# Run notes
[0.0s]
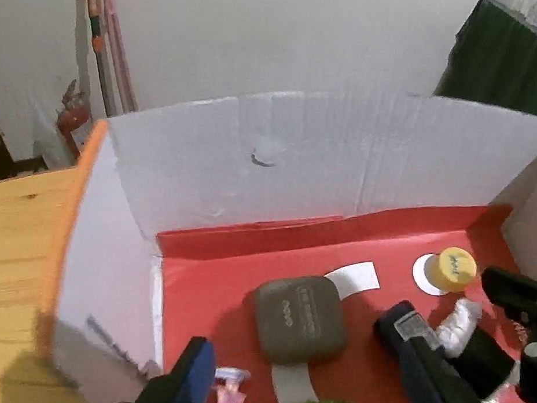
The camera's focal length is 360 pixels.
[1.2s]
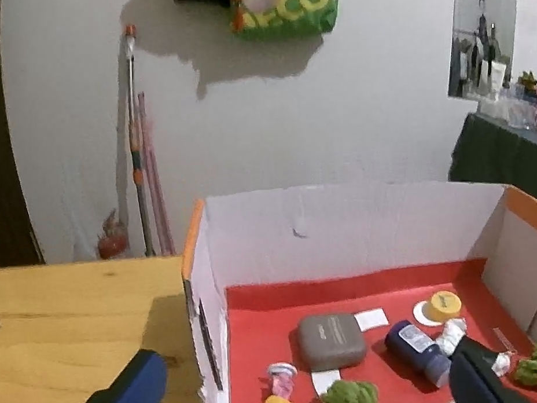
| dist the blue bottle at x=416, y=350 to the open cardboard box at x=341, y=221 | 0.117 m |
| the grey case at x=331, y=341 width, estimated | 0.048 m |
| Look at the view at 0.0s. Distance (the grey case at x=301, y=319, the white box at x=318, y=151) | 0.087 m |
